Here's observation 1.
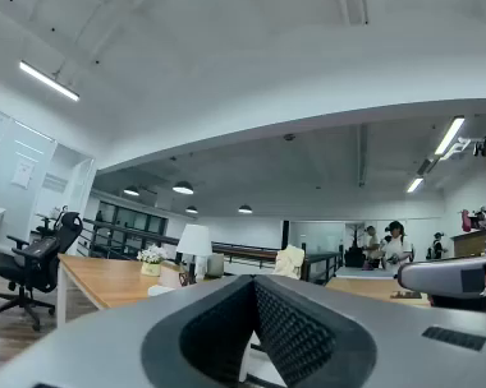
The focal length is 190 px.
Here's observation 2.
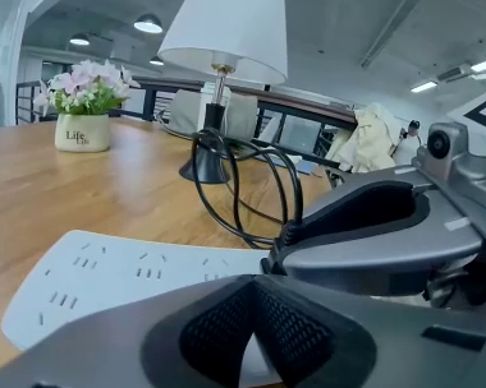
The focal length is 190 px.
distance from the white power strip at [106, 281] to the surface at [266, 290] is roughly 0.1 meters
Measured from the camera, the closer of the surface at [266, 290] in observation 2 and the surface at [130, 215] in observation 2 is the surface at [266, 290] in observation 2.
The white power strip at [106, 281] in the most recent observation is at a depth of 0.1 meters.
